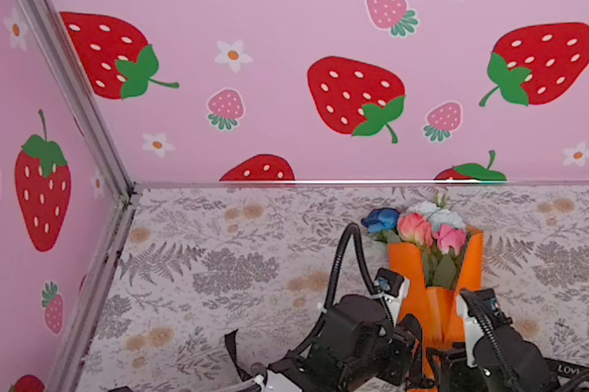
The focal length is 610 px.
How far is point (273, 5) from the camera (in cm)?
97.7
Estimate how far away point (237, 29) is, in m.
1.026
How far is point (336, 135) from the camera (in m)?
1.192
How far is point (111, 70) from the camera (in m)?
1.077
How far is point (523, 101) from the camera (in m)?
1.137
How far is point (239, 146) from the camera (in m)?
1.196
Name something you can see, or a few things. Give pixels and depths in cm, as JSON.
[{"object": "blue fake rose", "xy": [384, 217], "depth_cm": 111.9}]
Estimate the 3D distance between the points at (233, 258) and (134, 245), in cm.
19.0
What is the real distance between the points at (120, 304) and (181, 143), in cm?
33.9
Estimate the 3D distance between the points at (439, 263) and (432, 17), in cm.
41.4
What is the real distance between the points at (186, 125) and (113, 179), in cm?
20.2
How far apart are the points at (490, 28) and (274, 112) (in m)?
0.423
